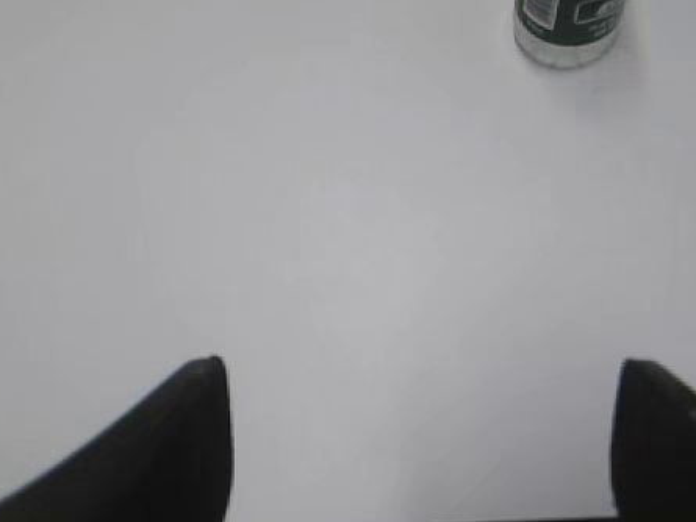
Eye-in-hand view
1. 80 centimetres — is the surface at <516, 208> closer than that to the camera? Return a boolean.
True
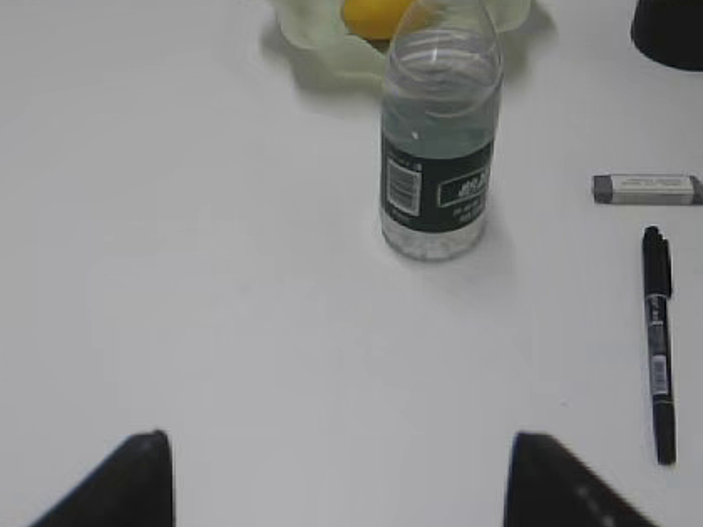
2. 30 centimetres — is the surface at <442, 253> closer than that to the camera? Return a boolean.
False
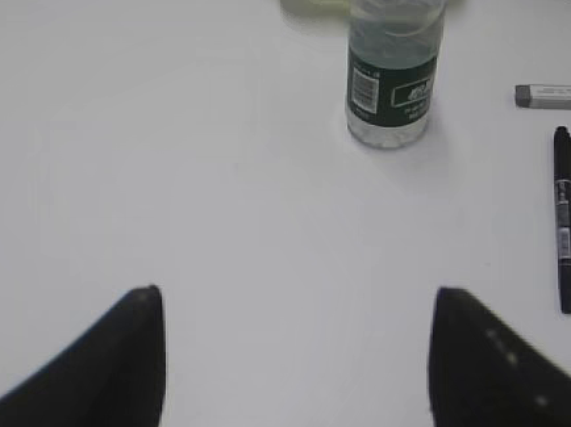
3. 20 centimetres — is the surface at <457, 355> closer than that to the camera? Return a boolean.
True
